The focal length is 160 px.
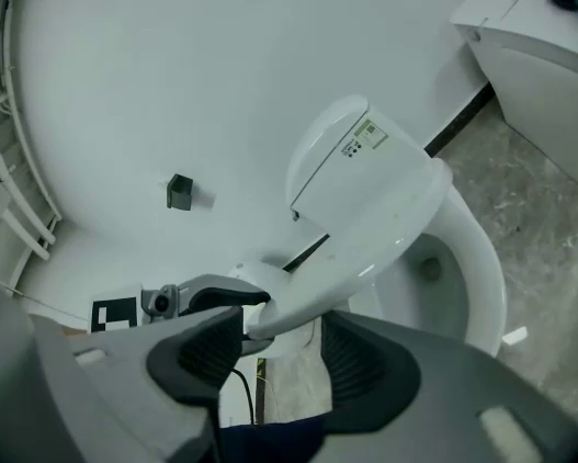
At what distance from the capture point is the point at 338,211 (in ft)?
1.719

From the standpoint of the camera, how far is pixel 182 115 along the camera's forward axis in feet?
1.767

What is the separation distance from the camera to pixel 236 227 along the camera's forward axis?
1.109 metres

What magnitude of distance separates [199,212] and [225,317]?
1.070 m

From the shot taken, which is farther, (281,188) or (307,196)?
(281,188)

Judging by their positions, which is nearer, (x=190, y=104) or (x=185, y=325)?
(x=185, y=325)

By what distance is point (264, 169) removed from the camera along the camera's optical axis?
2.553 feet

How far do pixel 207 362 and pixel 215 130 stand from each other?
79.4 centimetres

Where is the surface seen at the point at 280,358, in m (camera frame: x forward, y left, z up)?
(1.308, 0.070, -1.164)

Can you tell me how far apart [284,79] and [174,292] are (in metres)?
0.703

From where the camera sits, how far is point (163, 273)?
1487 millimetres

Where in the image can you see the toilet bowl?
(483, 277)

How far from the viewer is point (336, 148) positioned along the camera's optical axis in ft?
1.288

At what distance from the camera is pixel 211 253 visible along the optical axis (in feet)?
4.496

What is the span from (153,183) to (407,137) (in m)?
1.192

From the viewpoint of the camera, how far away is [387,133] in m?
0.328

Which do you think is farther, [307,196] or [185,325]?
[307,196]

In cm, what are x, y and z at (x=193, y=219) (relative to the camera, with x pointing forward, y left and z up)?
(103.9, 65.9, 7.8)
